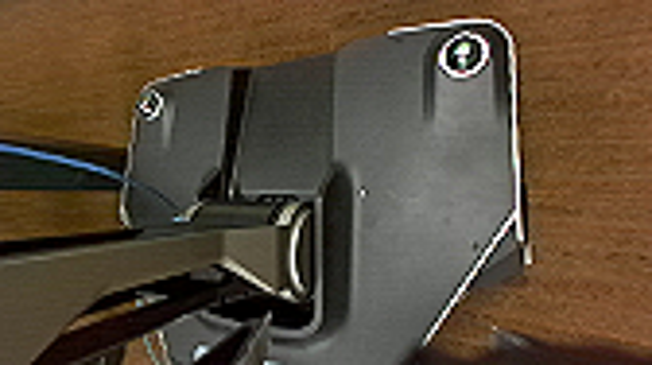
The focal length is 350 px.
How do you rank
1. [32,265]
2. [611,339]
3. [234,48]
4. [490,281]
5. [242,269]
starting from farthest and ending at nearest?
1. [234,48]
2. [611,339]
3. [490,281]
4. [242,269]
5. [32,265]

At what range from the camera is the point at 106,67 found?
1.004 m

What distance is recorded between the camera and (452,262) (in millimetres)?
404

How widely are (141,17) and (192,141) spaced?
1.926ft

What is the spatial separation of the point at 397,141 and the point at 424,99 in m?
0.063

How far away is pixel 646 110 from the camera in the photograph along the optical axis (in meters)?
0.424

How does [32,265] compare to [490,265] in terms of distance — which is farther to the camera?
[490,265]

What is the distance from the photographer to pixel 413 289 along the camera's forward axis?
41.5 centimetres

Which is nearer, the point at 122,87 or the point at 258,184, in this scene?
the point at 258,184

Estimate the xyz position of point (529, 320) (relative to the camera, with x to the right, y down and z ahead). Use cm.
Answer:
(29.3, 19.9, 50.0)

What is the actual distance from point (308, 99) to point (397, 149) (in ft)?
0.621

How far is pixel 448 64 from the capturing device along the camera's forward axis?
1.410 ft

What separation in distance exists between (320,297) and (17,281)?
30.0 centimetres

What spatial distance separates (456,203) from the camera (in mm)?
413

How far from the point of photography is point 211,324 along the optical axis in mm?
509

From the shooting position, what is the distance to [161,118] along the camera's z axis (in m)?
0.639

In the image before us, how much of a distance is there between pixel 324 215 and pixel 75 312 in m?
0.274

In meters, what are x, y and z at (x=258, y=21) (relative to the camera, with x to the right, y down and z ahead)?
(-0.145, -0.349, 0.760)

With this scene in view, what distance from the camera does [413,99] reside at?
0.449m

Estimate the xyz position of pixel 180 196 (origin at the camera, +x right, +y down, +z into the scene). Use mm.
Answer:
(-244, 24, 590)

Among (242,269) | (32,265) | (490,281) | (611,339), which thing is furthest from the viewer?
(611,339)

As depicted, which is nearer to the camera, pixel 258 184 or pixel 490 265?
pixel 490 265

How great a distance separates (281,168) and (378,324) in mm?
268
